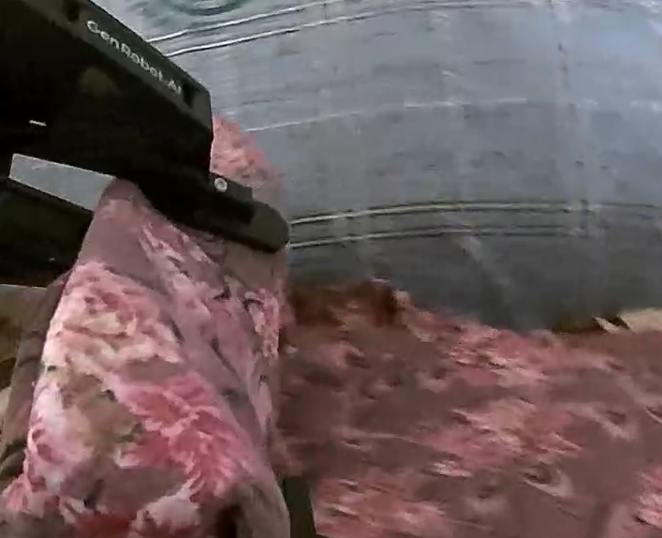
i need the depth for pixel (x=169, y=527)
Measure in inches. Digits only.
3.1
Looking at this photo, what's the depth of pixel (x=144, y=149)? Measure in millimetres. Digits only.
126
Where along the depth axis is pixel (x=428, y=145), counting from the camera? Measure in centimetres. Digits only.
35.9
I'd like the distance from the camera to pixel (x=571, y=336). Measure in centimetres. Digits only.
35.1
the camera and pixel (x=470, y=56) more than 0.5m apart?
no
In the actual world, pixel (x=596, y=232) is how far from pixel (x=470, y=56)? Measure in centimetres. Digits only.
13.5
